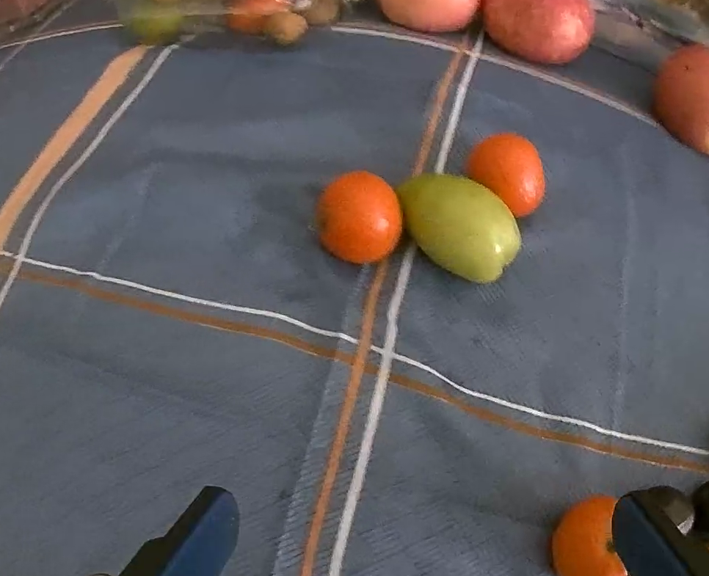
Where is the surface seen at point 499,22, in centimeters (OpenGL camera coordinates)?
(8.9, 18.5, -25.8)

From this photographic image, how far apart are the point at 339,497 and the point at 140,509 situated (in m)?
0.077

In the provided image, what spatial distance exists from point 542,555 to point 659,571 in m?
0.085

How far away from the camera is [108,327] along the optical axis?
17.5cm

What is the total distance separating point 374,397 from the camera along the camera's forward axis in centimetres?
16.3

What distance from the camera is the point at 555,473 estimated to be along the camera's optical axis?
149 mm

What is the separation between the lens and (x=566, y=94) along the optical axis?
252 mm

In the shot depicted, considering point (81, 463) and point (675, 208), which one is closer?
point (81, 463)

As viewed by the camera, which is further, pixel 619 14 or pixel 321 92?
pixel 619 14

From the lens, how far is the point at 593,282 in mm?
187

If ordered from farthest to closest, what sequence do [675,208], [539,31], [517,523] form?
[539,31]
[675,208]
[517,523]

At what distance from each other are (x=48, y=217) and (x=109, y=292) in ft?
0.244

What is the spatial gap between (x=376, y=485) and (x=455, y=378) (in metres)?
0.050

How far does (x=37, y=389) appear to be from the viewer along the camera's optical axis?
0.162 m

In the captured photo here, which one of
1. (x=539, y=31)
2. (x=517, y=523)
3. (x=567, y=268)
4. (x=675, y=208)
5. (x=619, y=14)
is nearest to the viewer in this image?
(x=517, y=523)

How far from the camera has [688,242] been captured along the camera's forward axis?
0.200m

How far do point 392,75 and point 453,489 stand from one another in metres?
0.225

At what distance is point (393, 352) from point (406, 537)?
0.228 feet

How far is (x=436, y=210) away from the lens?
0.170 metres

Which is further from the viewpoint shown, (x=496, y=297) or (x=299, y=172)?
(x=299, y=172)

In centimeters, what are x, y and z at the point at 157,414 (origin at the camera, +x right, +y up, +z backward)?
(-7.8, -4.6, -15.9)

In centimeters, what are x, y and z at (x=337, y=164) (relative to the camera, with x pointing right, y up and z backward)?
(-0.9, 6.0, -21.4)

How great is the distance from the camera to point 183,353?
170mm
